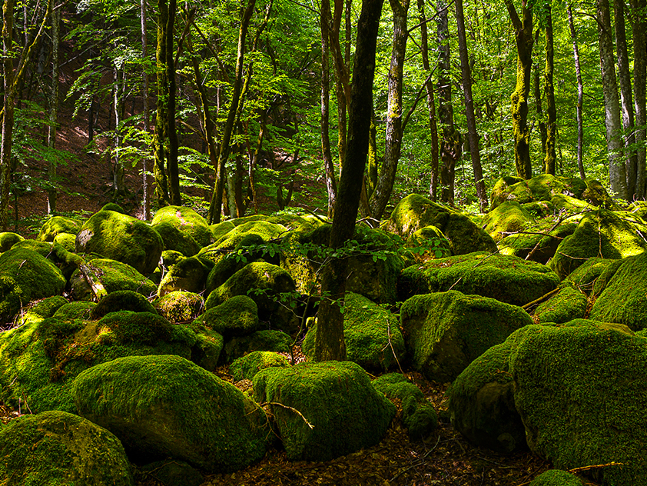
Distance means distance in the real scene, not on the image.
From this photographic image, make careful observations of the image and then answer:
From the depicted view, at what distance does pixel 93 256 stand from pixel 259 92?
24.5 feet

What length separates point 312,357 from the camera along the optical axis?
5295 mm

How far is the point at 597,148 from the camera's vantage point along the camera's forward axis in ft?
77.7

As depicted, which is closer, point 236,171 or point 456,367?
point 456,367

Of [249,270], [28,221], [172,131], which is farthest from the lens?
[28,221]

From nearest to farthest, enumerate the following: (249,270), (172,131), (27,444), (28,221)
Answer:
(27,444) → (249,270) → (172,131) → (28,221)

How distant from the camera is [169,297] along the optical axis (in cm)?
692

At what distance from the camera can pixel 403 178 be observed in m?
22.1

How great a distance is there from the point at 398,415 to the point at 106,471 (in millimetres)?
2349

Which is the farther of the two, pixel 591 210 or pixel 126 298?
pixel 591 210

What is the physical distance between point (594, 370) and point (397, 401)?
1722mm

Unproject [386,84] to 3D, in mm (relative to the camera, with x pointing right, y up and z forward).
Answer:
(1990, 5034, 16228)

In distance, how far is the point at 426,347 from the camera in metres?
5.38

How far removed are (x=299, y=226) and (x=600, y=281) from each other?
3.95 m

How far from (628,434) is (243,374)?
352cm

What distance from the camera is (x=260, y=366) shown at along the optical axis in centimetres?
543

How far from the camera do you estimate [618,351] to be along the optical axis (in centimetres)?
366

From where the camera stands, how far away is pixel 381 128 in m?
20.4

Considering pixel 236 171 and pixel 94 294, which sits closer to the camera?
pixel 94 294

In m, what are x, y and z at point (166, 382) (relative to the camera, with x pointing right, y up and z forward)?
(-1.18, -1.04, 3.89)

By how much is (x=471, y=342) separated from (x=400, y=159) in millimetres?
14325

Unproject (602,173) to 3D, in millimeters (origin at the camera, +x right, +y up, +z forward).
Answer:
(13495, 3375, 24736)

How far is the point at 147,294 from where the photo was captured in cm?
764
